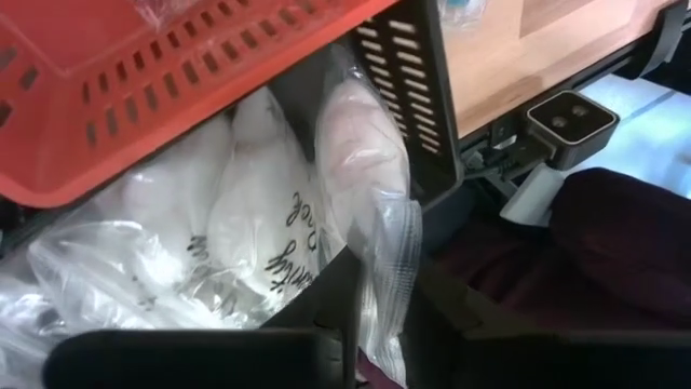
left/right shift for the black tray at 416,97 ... Right by 2cm.
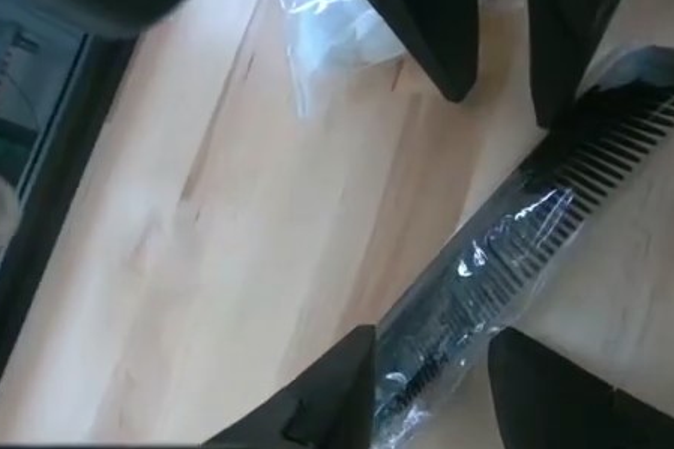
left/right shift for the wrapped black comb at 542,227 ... Right by 2cm.
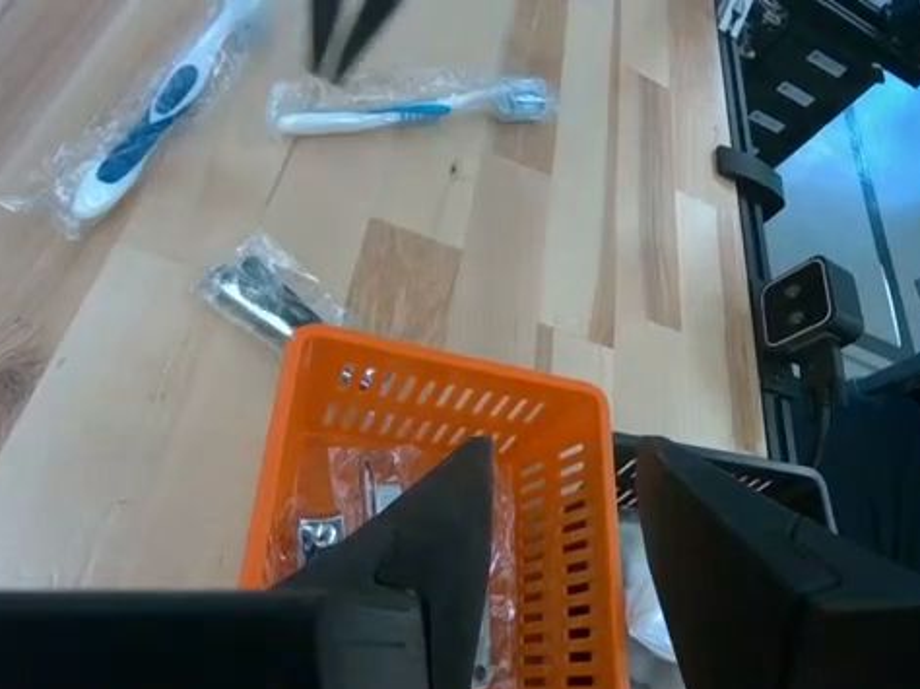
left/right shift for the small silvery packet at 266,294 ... Left by 11cm.
